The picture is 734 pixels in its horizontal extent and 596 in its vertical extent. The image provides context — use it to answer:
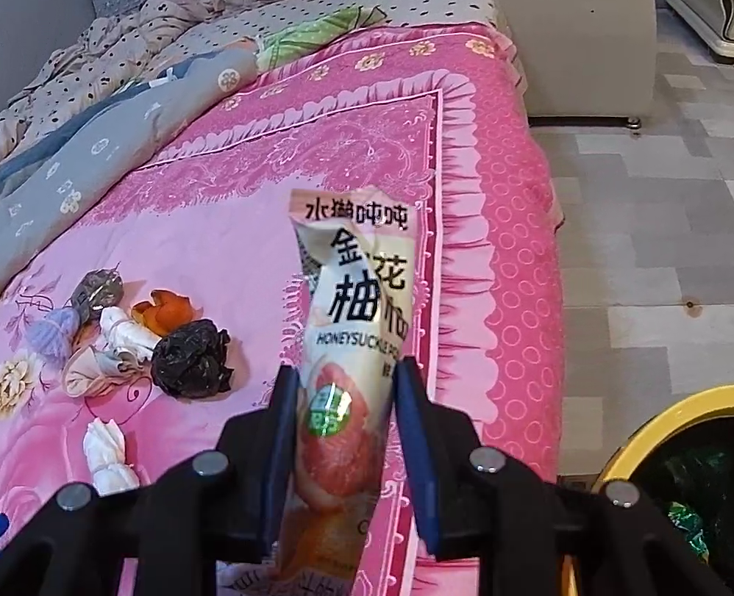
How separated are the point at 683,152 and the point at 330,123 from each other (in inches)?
42.27

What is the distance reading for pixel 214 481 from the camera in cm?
7.4

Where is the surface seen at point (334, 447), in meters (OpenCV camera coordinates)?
(-0.007, 0.036, 0.103)

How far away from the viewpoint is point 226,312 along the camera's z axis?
0.407m

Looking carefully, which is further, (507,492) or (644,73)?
(644,73)

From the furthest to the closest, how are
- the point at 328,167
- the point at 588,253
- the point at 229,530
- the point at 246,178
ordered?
the point at 588,253, the point at 246,178, the point at 328,167, the point at 229,530

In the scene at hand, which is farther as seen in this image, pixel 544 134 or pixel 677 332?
pixel 544 134

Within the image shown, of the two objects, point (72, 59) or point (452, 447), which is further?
point (72, 59)

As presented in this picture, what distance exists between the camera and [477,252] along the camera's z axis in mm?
362

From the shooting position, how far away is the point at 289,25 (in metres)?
1.103

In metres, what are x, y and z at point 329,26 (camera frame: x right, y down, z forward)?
(-0.070, -0.545, 0.790)

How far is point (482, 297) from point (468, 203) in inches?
3.83

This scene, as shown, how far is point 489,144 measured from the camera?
1.421 ft

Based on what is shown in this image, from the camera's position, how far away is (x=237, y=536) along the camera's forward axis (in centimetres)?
6.5

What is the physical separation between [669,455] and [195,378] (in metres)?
0.382

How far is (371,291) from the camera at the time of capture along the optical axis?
0.118 m

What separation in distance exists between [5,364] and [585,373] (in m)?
0.946

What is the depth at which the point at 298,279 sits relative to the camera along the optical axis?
392mm

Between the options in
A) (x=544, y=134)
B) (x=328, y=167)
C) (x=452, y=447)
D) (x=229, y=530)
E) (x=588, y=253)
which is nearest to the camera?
(x=229, y=530)

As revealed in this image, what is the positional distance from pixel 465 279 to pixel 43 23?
2.477 m

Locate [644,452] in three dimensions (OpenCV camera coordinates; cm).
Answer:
(20.1, 11.4, 26.9)

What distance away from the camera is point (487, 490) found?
0.075 metres

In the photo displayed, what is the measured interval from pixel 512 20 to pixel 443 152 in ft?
2.652
